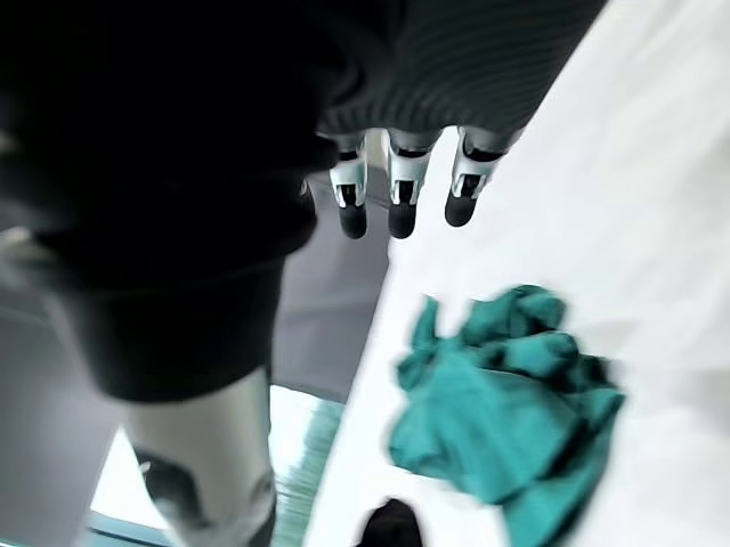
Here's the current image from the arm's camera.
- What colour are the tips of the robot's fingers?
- Black
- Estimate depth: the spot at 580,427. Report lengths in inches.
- Approximately 8.0 inches.
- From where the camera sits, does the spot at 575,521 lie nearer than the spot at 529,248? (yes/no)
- Yes.
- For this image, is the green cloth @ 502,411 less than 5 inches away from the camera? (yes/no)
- No.
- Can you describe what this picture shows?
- A black robotic hand with silvery, black-tipped fingers is held above a white surface where a crumpled green cloth lies.
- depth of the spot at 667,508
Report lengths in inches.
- Approximately 6.4 inches.
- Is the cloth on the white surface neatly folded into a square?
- No, it's crumpled in a heap.
